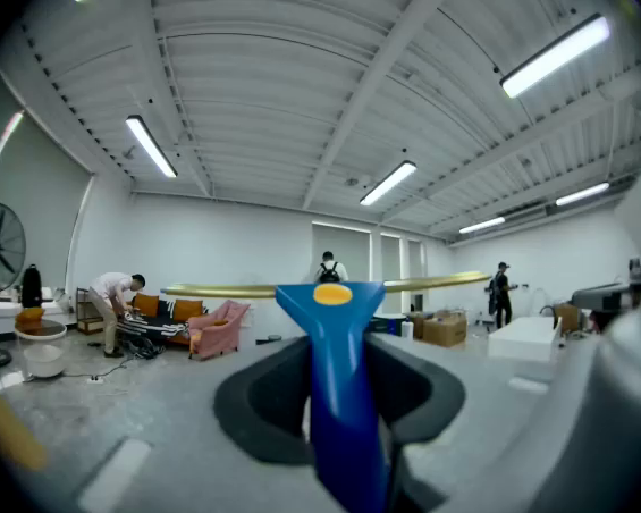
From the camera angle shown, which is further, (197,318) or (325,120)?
(197,318)

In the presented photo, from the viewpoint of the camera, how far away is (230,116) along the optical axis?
1397 mm

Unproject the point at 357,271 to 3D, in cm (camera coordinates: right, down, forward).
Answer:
(84.4, 34.9, 379.3)

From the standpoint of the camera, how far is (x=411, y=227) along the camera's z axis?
401.9 cm

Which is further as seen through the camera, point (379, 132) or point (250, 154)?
point (250, 154)

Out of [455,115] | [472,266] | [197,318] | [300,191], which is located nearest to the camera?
[455,115]

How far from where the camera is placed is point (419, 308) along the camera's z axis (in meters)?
4.205

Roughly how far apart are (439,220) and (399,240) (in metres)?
1.163

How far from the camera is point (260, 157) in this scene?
206.3 centimetres

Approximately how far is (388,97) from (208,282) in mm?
3593

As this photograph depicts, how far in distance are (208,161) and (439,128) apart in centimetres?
305.8

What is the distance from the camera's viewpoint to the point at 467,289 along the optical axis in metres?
4.005

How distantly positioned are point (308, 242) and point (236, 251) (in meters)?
1.377

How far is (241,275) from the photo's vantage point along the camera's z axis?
2.939 meters

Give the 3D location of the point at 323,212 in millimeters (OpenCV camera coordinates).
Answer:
(66, -883, 3382)

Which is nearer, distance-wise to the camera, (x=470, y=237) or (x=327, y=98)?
(x=327, y=98)

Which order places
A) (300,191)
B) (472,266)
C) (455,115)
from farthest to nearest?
(472,266)
(300,191)
(455,115)

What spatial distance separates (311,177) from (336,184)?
0.439m

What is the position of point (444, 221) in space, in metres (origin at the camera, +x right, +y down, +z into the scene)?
(3.133, -0.874, 3.695)

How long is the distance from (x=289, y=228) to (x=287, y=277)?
0.965 meters

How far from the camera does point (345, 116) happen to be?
1.327 meters

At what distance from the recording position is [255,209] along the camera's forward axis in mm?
3207

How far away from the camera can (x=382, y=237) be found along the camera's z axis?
4.118 meters
